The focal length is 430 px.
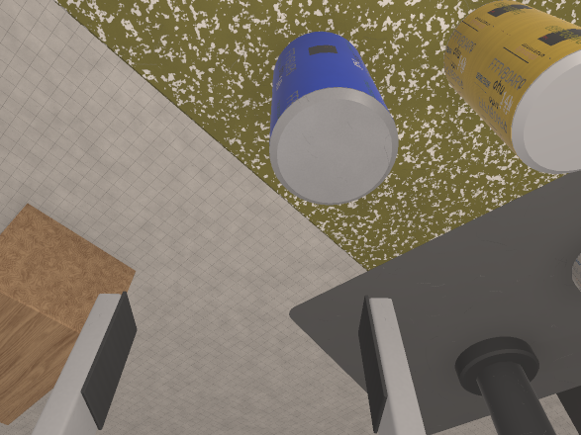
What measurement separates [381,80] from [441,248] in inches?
7.01

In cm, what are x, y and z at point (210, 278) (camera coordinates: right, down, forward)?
(-29.5, 22.4, 159.4)

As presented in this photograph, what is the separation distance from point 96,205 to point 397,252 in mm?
1227

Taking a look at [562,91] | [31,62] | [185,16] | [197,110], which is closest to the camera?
[562,91]

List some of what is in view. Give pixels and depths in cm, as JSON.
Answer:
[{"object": "can", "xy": [329, 122], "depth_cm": 21.0}]

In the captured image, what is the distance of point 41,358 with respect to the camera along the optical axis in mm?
1321

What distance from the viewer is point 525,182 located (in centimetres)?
37.4

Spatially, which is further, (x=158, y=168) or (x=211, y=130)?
(x=158, y=168)

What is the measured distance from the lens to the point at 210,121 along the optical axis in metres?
0.338

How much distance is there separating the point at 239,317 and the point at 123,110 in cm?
89.8

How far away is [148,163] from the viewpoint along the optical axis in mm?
1319

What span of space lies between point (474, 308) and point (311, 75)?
348 mm

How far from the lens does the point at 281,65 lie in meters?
0.279

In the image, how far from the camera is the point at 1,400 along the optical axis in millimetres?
1448

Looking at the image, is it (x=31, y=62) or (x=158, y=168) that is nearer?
(x=31, y=62)

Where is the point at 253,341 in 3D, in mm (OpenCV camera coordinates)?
(-153, 518, 1804)

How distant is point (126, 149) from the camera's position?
1291mm

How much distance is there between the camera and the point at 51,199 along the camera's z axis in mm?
1387
